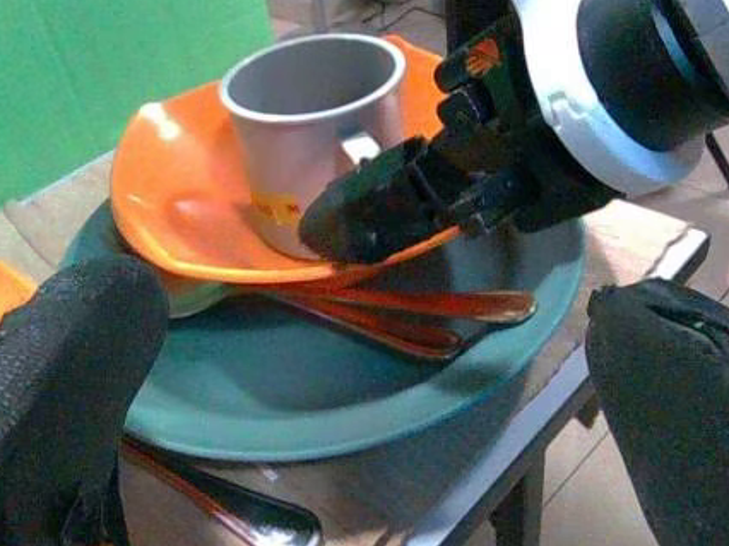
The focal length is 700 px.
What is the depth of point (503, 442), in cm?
24.1
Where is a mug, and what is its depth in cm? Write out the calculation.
Pixel: (336, 84)
Edges: (244, 164), (402, 123)
Size in pixels = √((402 - 244)² + (164 - 123)²) = 163 px
Real size ≈ 6.9 cm
Distance = focal length × real size / size in pixels = 700 × 6.9 / 163 = 29.6 cm
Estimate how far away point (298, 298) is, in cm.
29.2
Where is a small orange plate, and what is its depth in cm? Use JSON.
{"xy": [180, 199], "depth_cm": 32.9}
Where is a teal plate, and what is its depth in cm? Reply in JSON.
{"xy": [254, 382], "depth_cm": 28.3}
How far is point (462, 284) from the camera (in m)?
0.292
